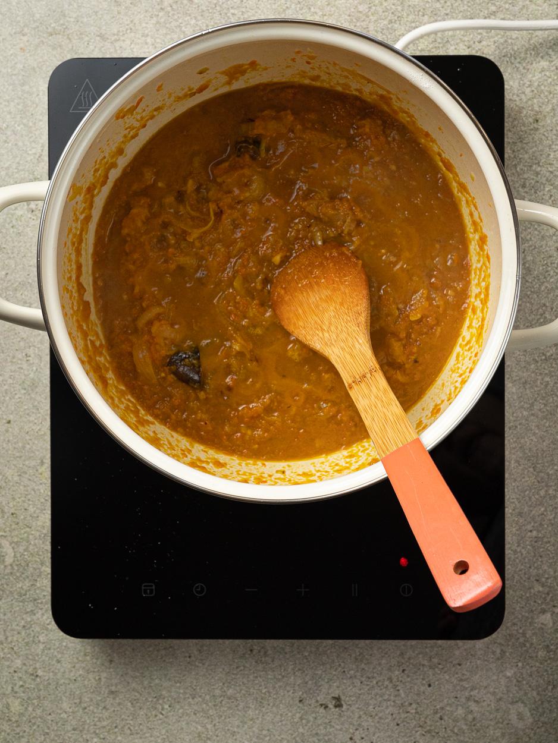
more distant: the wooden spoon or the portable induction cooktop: The portable induction cooktop.
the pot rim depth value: 40.9 centimeters.
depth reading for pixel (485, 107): 46.9 centimeters.
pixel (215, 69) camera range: 42.6 centimeters.
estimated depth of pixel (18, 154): 49.8 centimeters.
